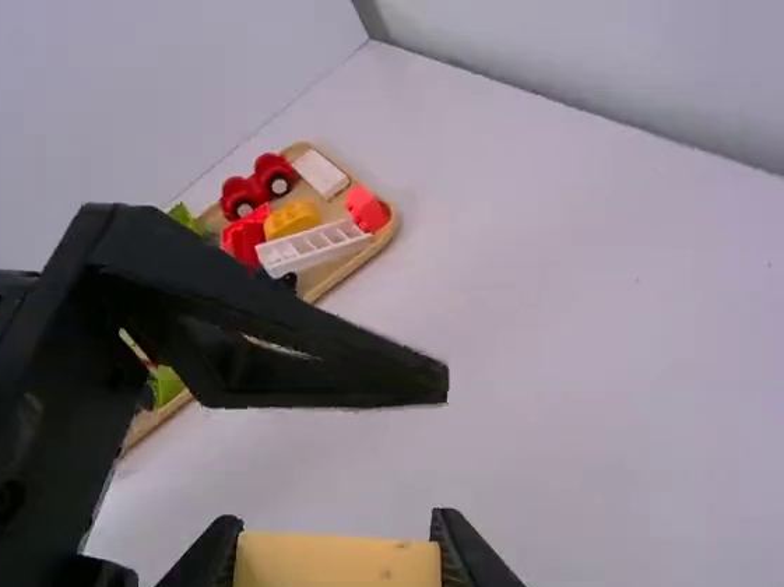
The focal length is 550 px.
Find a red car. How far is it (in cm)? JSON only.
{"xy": [273, 178], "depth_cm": 61.8}
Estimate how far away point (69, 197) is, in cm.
73.2
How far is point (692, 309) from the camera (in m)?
0.322
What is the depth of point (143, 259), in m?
0.117
